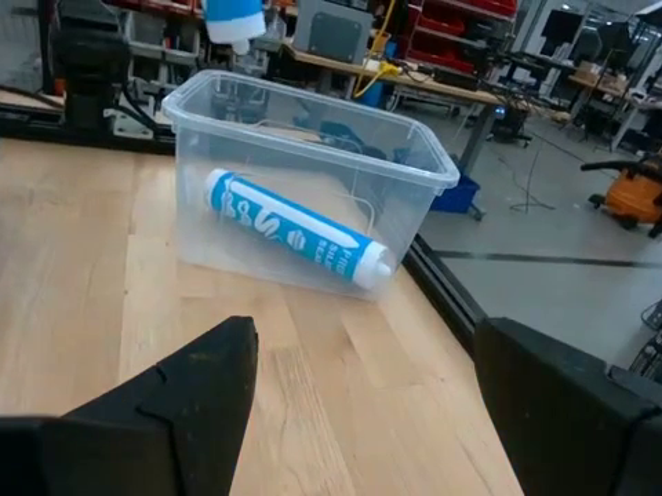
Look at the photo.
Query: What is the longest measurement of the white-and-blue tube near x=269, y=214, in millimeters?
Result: Roughly 189 mm.
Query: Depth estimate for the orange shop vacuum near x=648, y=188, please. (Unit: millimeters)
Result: The depth is 3315 mm.
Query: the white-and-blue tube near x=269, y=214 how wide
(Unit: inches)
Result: 1.6 in, roughly.
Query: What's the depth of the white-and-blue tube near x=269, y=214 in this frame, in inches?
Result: I'd say 15.5 in.
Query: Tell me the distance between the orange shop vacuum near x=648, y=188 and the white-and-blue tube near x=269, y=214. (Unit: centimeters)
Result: Around 387.4 cm.
